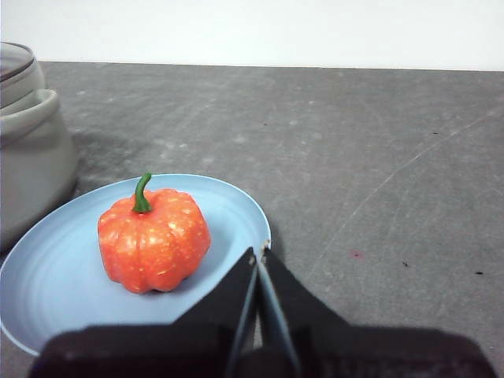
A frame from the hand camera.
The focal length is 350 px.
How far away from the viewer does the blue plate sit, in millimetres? 330
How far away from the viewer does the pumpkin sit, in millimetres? 238
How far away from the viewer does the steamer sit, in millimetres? 282
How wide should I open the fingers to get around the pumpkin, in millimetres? 77
